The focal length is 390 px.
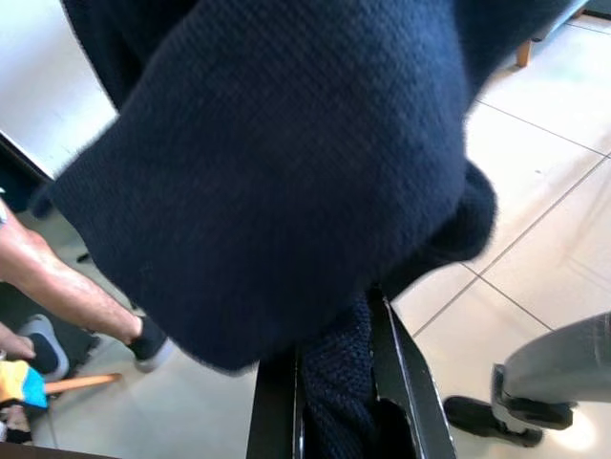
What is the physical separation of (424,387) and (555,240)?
0.998m

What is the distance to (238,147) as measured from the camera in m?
0.062

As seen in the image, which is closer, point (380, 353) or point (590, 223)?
point (380, 353)

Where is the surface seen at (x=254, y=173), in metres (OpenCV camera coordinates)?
(-0.009, -0.009, 0.062)

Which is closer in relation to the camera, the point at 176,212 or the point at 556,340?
the point at 176,212

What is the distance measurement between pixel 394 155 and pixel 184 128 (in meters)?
0.034

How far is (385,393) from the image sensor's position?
0.065 metres

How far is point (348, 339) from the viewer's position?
7.0cm

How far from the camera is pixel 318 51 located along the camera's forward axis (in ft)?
0.185

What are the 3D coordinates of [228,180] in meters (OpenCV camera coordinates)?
(-0.013, -0.008, 0.063)

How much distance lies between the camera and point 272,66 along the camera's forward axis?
0.190ft

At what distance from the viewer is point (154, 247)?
67 millimetres

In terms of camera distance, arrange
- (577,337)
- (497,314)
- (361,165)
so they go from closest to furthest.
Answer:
(361,165) < (577,337) < (497,314)

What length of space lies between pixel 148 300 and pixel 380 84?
2.15 inches

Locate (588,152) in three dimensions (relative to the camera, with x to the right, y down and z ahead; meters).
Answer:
(0.711, -0.197, 0.972)

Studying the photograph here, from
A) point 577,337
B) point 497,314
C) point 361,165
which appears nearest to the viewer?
point 361,165

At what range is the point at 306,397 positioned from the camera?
6.8 centimetres

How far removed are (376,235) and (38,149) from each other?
109.0 cm

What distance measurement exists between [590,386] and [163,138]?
524 millimetres

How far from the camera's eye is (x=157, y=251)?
0.068 metres

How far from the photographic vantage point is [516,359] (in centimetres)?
53.2

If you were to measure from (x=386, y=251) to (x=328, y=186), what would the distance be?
1.5 centimetres
